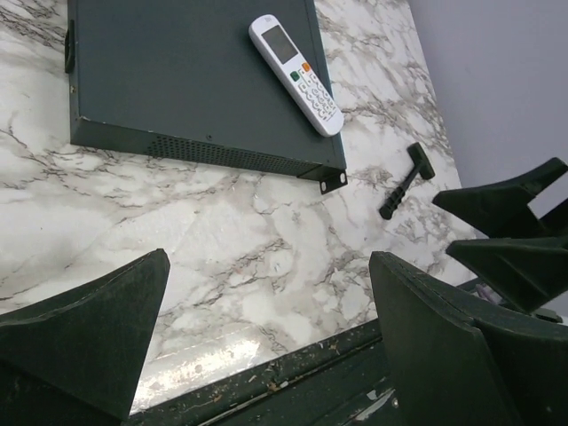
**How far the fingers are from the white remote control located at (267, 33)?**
11.7 inches

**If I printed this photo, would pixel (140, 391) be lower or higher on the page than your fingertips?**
lower

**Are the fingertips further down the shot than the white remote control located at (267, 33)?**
yes

